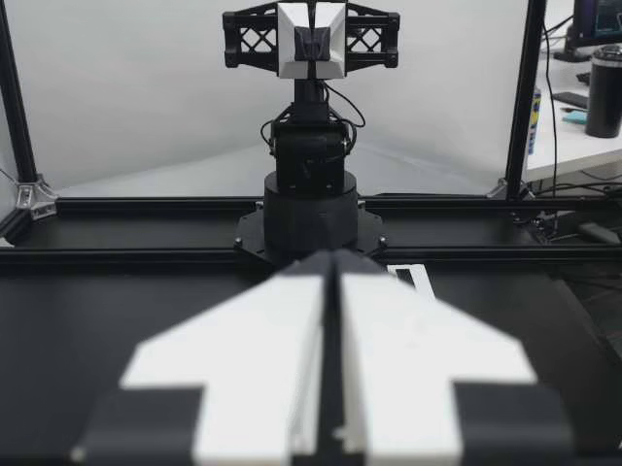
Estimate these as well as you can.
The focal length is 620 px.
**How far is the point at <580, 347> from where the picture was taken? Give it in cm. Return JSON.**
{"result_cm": 58.5}

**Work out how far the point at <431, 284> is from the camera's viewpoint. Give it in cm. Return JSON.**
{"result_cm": 69.0}

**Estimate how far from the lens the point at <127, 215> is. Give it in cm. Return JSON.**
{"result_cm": 86.8}

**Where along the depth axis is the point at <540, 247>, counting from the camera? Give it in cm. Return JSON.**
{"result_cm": 75.7}

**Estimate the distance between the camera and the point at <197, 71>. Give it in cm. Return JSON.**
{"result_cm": 89.7}

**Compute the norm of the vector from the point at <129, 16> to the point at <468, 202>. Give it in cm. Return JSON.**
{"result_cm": 53.8}

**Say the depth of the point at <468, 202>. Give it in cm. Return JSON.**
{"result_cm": 88.5}

